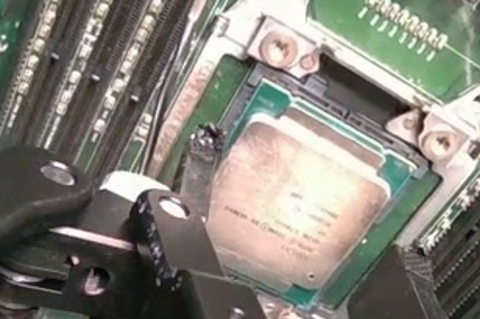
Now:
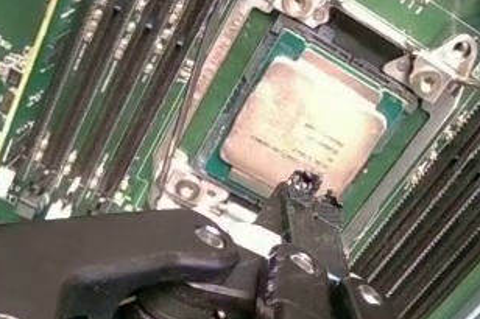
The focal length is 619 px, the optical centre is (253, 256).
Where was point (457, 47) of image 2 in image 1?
[477, 99]
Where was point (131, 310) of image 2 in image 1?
on the gripper
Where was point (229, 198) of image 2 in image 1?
hidden
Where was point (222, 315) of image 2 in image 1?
moved
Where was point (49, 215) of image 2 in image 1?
out of view
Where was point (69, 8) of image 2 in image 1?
out of view
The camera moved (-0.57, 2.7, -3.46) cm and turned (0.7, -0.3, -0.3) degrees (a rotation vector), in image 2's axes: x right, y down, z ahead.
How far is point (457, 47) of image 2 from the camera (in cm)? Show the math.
Match in image 1: (477, 99)
Lens distortion: small
Corrected for the turn = (477, 99) rotated by (-0.7, 0.3, 0.3) degrees = (481, 108)
Shift in y = 108 - 47 = 61 px
Pixels from centre = 108 - 256 = -148 px
Depth = (focal length · move down - pixels from centre · move ahead) / shift = (619 · 2.7 - (-148) · (-3.46)) / 61 = (1671.3 - 512.08) / 61 = 1159.22 / 61 = 19.0 cm
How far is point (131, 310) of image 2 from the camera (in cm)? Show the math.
Match in image 1: it moves with the camera, so can't triangulate
Depth ≈ 10.9 cm
